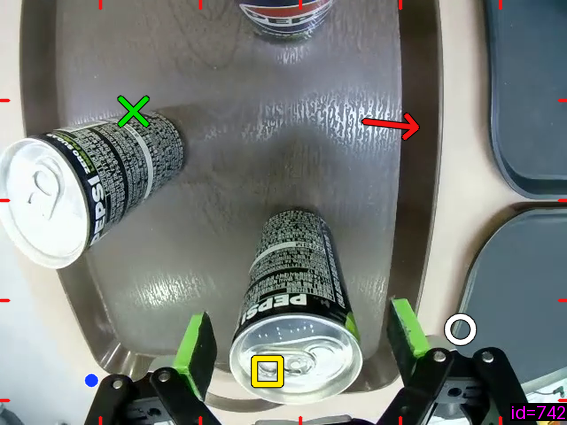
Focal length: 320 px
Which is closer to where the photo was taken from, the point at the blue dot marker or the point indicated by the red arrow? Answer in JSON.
{"answer": "point indicated by the red arrow"}
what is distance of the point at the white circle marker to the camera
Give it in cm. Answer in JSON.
{"answer_cm": 25.7}
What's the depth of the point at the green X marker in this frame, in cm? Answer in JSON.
{"answer_cm": 19.5}
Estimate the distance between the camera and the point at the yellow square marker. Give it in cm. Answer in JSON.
{"answer_cm": 11.6}
